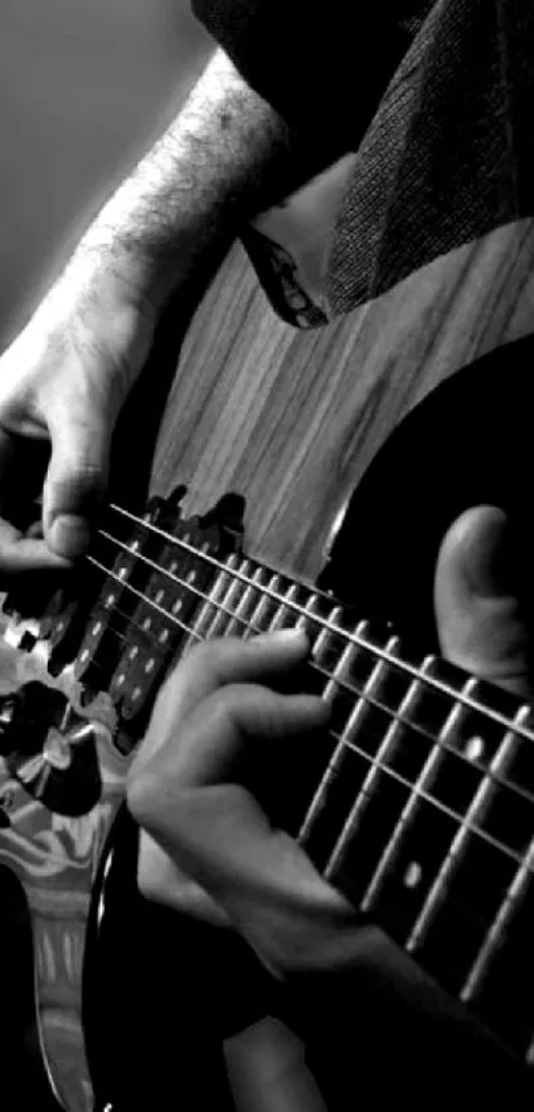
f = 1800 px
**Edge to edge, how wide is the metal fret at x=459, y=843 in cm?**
0.3

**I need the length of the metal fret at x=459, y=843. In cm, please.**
5.2

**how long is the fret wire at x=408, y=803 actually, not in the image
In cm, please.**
5.0

